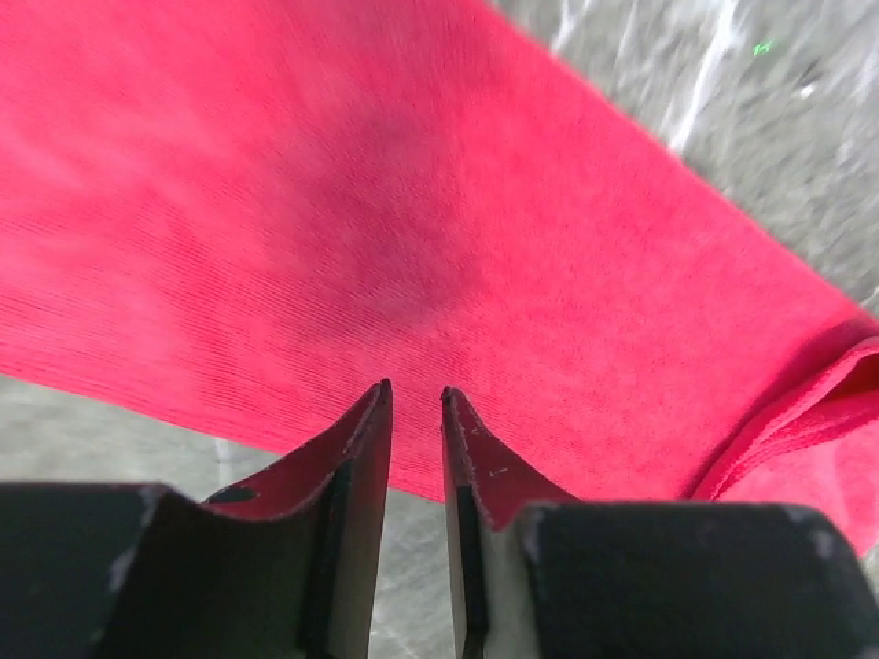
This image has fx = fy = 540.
**Question:** In the direction the gripper is pointing, how far off is the towel at pixel (412,206)? Use centimetres.
**Answer:** 5.5 cm

**Question:** Check whether the end effector's approach axis comes within 1 cm of the towel at pixel (412,206).
**Answer:** nope

